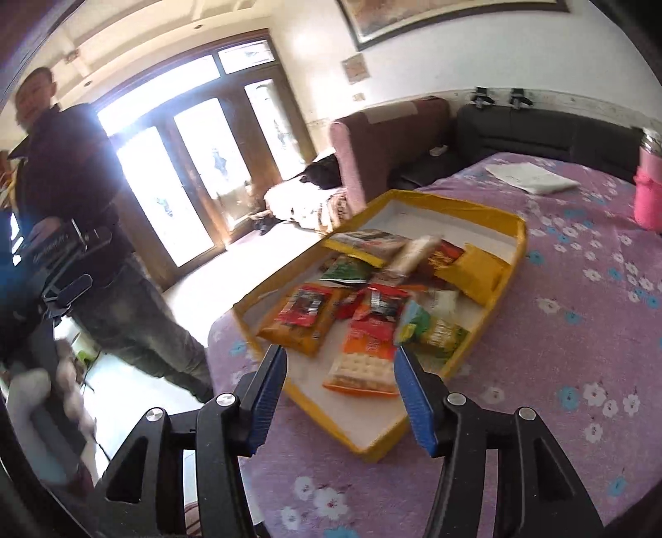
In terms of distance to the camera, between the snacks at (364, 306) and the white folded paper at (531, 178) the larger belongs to the white folded paper.
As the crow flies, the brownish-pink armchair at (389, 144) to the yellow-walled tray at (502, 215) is 126 cm.
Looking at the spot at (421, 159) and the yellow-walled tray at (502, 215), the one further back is the spot at (421, 159).
